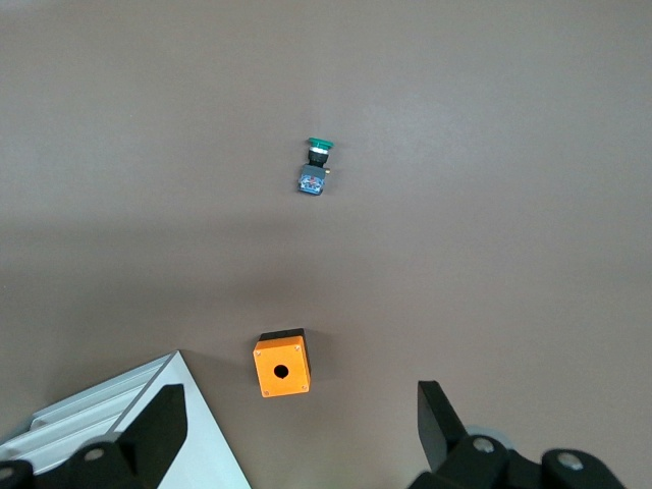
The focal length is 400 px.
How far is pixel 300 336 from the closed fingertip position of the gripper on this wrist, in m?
0.46

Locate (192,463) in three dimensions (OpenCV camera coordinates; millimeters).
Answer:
(-195, 310, 559)

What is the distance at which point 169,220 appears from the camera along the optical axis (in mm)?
612

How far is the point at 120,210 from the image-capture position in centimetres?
61.1

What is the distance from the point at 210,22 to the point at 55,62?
23.7cm

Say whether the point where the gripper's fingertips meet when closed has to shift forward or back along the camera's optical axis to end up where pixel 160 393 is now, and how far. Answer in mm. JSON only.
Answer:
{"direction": "back", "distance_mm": 23}

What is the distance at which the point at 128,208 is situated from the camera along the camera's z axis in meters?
0.61

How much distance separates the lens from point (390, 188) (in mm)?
594

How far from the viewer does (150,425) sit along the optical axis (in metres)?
0.12

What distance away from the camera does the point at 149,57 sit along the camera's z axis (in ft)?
1.86

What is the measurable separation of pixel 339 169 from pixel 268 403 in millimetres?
408

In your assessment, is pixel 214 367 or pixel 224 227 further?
pixel 214 367

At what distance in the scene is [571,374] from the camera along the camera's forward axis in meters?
0.64

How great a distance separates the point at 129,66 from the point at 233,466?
66.2 centimetres

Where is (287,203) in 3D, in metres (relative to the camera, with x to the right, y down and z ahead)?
(-0.062, -0.065, 0.602)

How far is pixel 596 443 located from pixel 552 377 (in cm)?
15.0

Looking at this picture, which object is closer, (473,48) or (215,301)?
(473,48)

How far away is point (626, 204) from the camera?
590 mm

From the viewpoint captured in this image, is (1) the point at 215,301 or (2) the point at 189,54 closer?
(2) the point at 189,54

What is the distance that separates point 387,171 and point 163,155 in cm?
33.9

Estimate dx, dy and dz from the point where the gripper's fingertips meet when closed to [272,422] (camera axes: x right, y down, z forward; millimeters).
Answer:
(-85, 243, 510)

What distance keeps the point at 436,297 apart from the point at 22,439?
658 millimetres

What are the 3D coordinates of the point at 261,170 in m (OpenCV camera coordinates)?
(-0.101, -0.114, 0.594)

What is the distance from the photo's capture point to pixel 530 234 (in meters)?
0.60

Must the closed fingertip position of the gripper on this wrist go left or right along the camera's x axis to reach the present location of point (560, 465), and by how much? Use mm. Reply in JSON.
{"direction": "right", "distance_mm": 67}
